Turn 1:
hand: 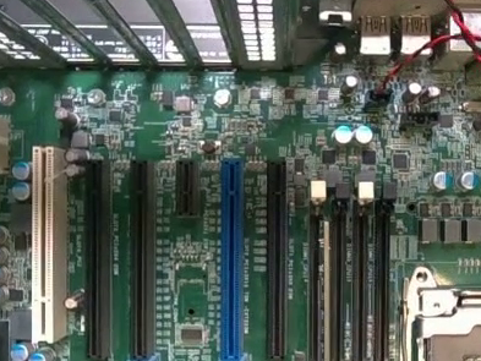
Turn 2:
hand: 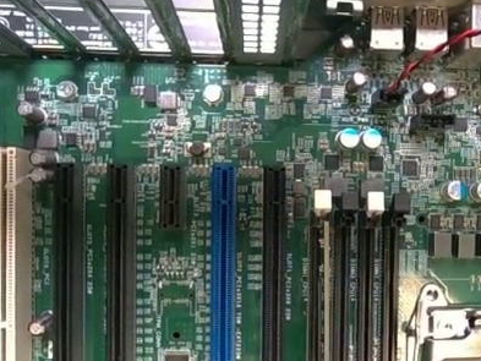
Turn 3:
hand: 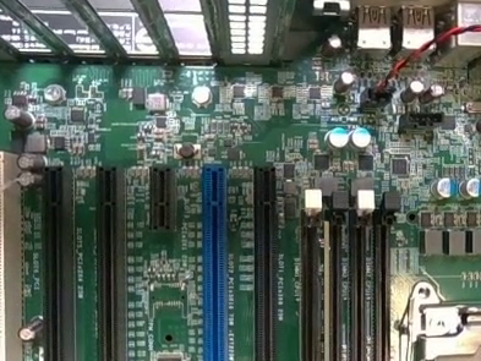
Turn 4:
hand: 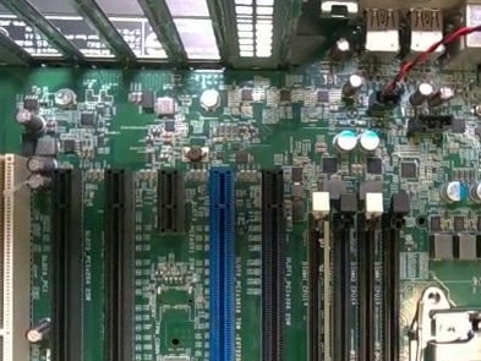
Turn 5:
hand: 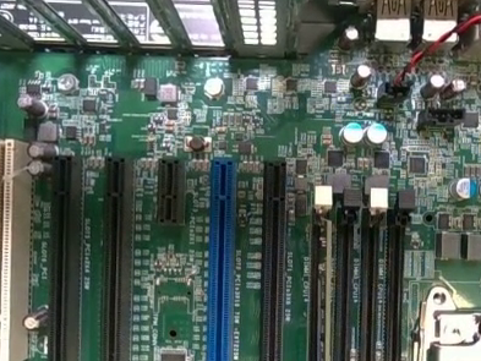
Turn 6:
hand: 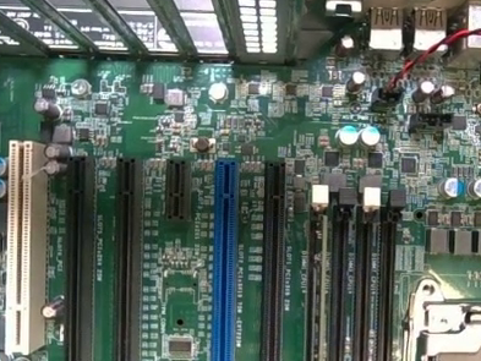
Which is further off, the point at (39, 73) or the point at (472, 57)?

the point at (39, 73)

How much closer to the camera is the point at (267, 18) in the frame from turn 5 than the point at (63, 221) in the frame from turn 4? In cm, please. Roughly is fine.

3 centimetres

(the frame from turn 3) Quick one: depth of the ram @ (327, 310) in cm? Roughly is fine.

19 centimetres

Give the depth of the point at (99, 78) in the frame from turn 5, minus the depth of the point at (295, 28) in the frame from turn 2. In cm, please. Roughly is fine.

4 centimetres

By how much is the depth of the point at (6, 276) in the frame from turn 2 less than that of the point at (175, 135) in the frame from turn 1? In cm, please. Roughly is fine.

4 centimetres

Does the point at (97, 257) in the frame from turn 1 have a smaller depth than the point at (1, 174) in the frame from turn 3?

no

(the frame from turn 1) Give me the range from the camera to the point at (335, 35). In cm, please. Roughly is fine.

22 centimetres

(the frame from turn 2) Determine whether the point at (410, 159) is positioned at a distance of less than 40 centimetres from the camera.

yes

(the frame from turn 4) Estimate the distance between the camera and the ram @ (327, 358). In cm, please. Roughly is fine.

19 centimetres

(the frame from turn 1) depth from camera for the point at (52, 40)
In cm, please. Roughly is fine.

24 centimetres

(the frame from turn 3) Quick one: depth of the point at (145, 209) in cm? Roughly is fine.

20 centimetres

